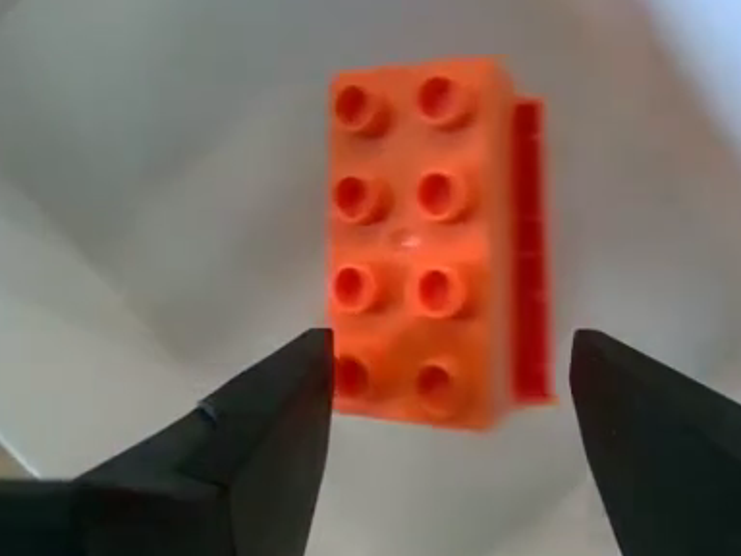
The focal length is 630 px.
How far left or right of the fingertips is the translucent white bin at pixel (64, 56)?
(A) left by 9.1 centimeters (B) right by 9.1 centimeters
A
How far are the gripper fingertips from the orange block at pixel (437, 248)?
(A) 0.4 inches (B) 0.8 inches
B
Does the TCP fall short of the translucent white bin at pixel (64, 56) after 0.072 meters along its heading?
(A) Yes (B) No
B
